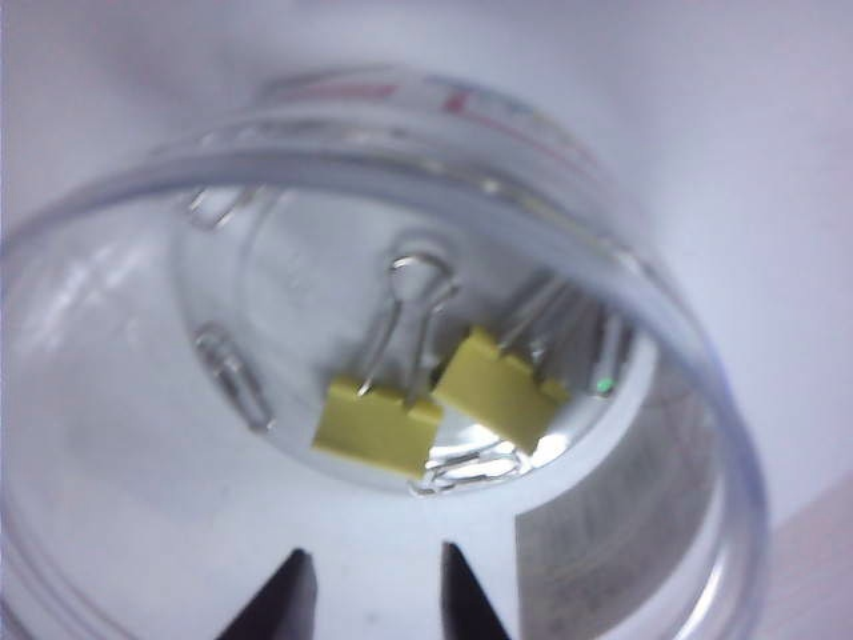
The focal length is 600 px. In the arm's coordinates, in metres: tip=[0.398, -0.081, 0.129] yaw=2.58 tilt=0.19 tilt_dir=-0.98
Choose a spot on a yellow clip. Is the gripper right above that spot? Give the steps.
Yellow clip: at (487, 383)
Going straight down, the gripper lands at: (425, 429)
Gap right in the image ~ 0.013 m
Gap up in the image ~ 0.013 m
Image right, in the arm's axes = (cos(yaw), sin(yaw)) = (cos(2.58), sin(2.58)) = (-0.846, 0.533)
Image up, in the arm's axes = (-sin(yaw), cos(yaw)) = (-0.533, -0.846)
Move = gap right * image right + gap up * image up = 0.013 * (-0.846, 0.533) + 0.013 * (-0.533, -0.846) = (-0.018, -0.004) m
Target = tip + move = (0.398, -0.081) + (-0.018, -0.004) = (0.380, -0.085) m
Length of the move = sqrt((-0.018)**2 + (-0.004)**2) = 0.018 m
Lined up (within 0.02 m)? 0.018 < 0.02, so yes
